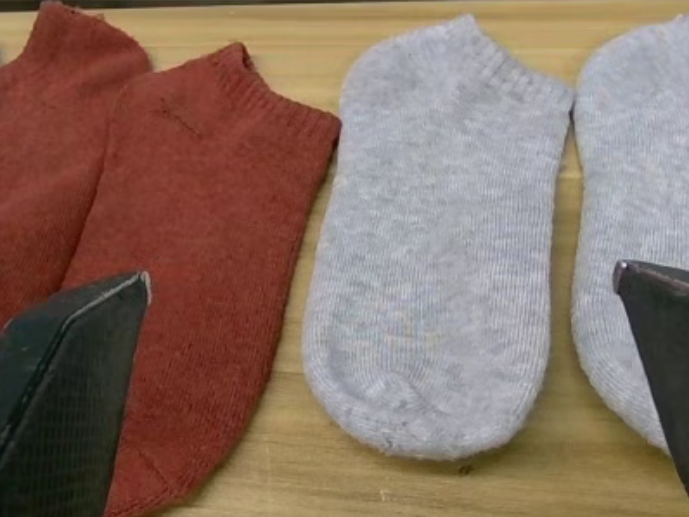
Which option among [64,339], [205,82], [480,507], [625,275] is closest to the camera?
[64,339]

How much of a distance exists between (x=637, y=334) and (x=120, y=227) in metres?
0.202

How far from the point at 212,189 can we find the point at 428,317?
0.329ft

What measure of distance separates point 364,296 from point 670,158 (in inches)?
4.90

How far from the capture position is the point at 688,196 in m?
0.235

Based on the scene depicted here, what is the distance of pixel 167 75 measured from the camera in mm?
304

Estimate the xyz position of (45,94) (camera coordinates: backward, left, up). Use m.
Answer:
(-0.301, 0.137, 0.075)

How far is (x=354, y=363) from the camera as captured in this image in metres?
0.220

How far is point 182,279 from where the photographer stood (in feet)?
0.805

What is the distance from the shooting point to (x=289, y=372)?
0.746ft

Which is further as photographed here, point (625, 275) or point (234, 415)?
point (234, 415)

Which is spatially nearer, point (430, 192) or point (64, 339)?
point (64, 339)

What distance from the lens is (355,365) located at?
0.721 feet

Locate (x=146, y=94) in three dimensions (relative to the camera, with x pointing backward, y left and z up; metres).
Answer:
(-0.296, 0.088, 0.073)

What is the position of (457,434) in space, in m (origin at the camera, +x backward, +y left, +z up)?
(-0.202, -0.033, -0.052)

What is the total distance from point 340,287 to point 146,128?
4.59 inches

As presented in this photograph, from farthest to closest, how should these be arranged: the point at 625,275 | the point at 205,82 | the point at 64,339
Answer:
1. the point at 205,82
2. the point at 625,275
3. the point at 64,339

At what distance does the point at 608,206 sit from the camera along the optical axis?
238mm

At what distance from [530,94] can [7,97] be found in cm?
23.3

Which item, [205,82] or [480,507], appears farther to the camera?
[205,82]

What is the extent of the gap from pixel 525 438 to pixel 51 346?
0.554ft

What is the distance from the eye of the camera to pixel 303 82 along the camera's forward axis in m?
0.303

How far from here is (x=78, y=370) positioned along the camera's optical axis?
7.4 cm
